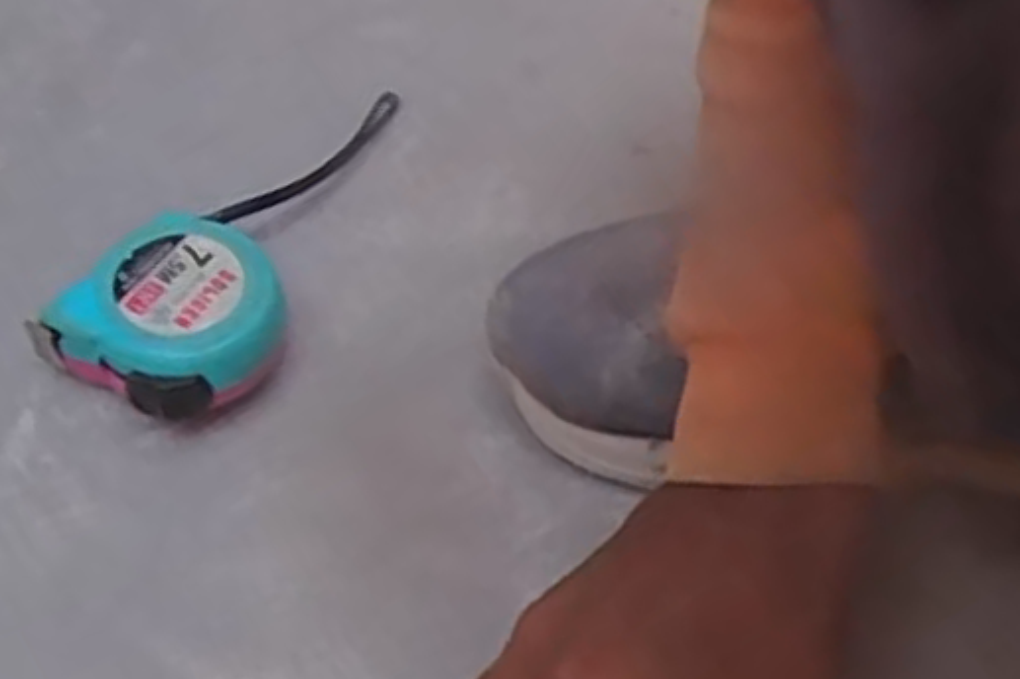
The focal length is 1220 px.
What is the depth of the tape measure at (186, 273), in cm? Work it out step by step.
Endpoints: (25, 330), (400, 104)
Physical size ≈ 18.0 cm
Size in pixels = √((400 - 25)² + (330 - 104)²) = 438 px
Distance = focal length · physical size / size in pixels = 1220 · 18.0 / 438 = 50.1 cm
